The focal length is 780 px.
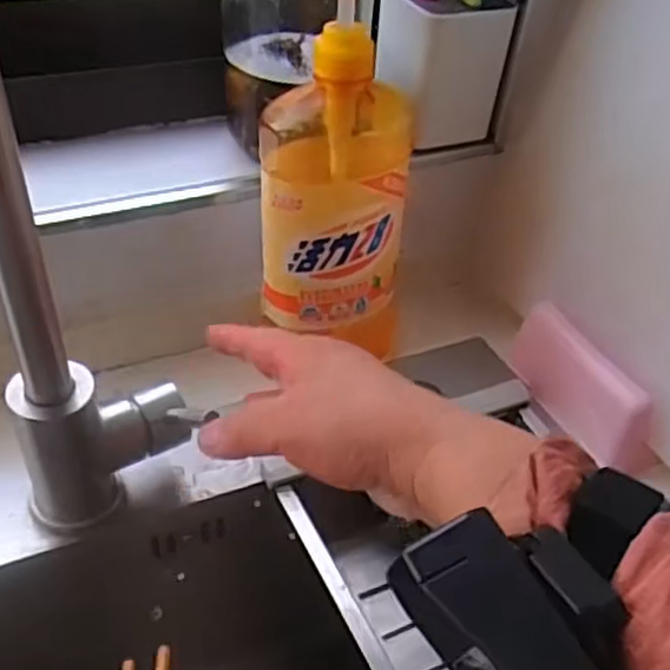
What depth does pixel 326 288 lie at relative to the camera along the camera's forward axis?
513 millimetres

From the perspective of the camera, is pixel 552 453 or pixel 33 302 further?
pixel 33 302

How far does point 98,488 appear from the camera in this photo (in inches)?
17.58

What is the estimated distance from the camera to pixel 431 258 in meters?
0.688

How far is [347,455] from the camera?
282mm

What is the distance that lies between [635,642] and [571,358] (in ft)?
1.122

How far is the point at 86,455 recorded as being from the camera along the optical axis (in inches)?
17.03

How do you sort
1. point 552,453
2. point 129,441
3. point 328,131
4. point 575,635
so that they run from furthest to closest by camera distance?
point 328,131 → point 129,441 → point 552,453 → point 575,635

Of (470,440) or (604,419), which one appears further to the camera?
(604,419)

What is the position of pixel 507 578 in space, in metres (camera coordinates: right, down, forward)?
(0.048, 0.068, 0.214)

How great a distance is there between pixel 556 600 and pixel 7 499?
37.1 cm

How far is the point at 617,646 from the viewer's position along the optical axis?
0.213m

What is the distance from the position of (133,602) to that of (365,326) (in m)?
0.286

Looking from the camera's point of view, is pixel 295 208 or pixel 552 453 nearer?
pixel 552 453

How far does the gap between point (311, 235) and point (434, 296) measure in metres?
0.226

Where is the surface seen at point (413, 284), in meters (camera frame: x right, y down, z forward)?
(0.070, -0.045, 0.700)

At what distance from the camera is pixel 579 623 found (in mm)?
208

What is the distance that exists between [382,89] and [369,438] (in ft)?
0.896

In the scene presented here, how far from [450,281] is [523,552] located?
47.5 centimetres

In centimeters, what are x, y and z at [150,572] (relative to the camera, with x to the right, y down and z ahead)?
(-14.8, 19.1, 61.6)

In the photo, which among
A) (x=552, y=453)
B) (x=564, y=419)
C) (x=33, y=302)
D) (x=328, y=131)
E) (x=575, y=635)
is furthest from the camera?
(x=564, y=419)

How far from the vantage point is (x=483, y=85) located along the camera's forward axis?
585 millimetres

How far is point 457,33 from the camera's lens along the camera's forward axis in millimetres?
542
